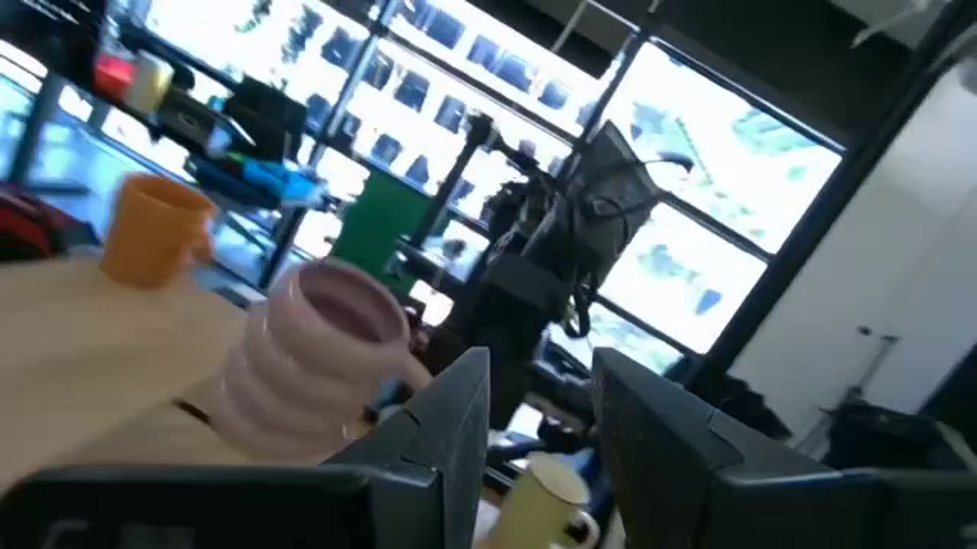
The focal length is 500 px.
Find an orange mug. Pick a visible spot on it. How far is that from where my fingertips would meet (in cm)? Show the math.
Where the fingertips would meet: pixel (538, 366), depth ≈ 11.0 cm
Orange mug: pixel (157, 241), depth ≈ 50.0 cm
Forward = object depth - fingertip depth = 50.0 - 11.0 = 39.0 cm
Right of the fingertips ≈ -35.2 cm
Down from the fingertips ≈ -5.9 cm
Total distance = √(forward² + right² + down²) = √(39.0² + (-35.2)² + (-5.9)²) = 52.9 cm
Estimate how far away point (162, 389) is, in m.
0.404
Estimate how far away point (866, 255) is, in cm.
315.9
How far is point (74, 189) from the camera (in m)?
2.889
